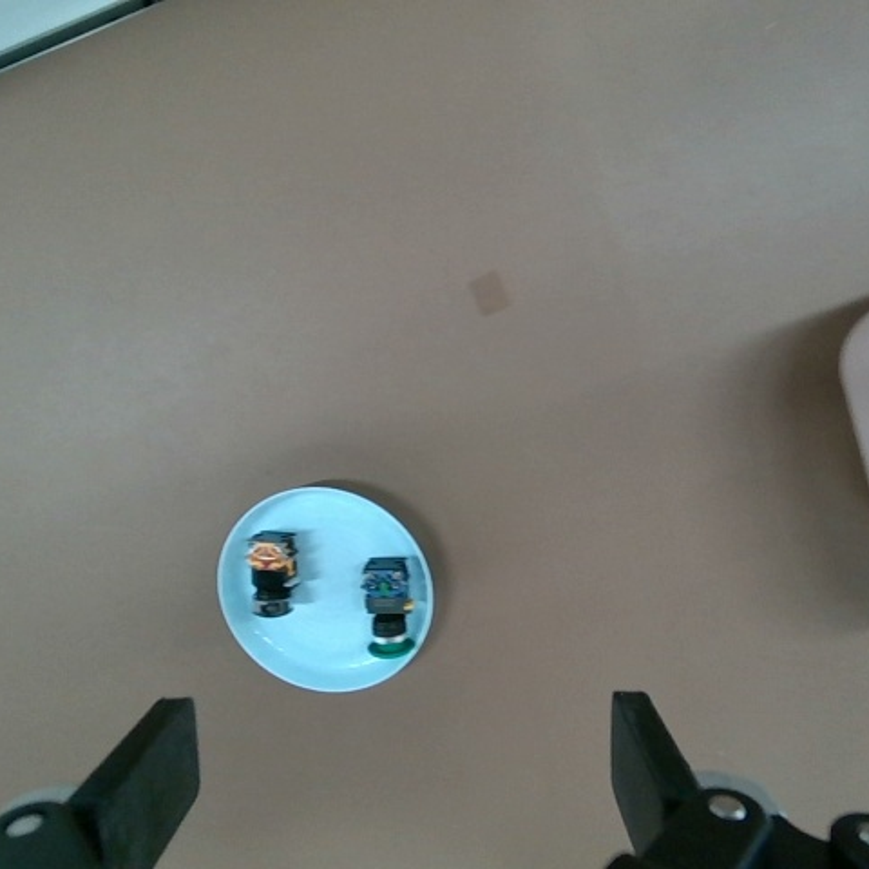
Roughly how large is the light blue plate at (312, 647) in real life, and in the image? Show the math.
True size ≈ 18.1 cm
Edges: (219, 589), (431, 589)
Apparent size = 431 - 219 = 212 px
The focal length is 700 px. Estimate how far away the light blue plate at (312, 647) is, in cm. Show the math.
Depth = focal length * true size / apparent size = 700 * 18.1 / 212 = 59.8 cm
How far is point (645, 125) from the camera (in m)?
0.499
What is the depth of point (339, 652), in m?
0.608
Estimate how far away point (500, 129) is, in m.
0.511
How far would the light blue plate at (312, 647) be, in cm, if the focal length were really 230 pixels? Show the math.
Depth = focal length * true size / apparent size = 230 * 18.1 / 212 = 19.6 cm
